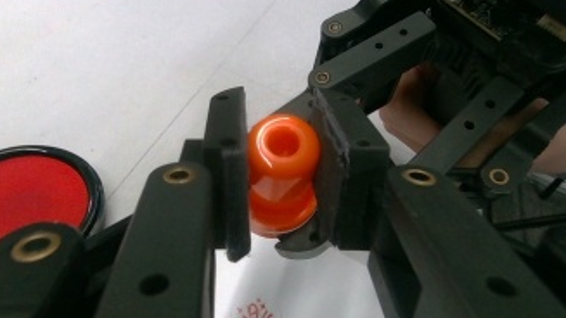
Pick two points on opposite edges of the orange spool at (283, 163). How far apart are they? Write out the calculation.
Actual span ≈ 3.3 cm
Edge pixels: (283, 114), (283, 232)
Span in the image = 232 − 114 = 118 px
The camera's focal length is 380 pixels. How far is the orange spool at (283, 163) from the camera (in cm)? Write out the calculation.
Distance from the camera = focal length × actual span / span in the image = 380 × 3.3 / 118 = 10.6 cm
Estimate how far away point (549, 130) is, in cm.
10.8
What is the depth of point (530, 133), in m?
0.108
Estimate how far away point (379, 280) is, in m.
0.081
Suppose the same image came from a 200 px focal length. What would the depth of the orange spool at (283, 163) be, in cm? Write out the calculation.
Distance from the camera = focal length × actual span / span in the image = 200 × 3.3 / 118 = 5.6 cm
